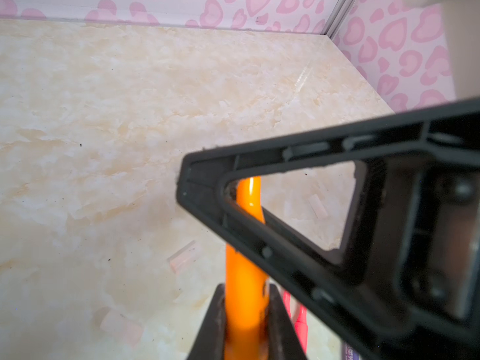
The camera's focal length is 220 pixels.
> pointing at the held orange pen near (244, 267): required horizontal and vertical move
right: 0 millimetres; up: 27 millimetres
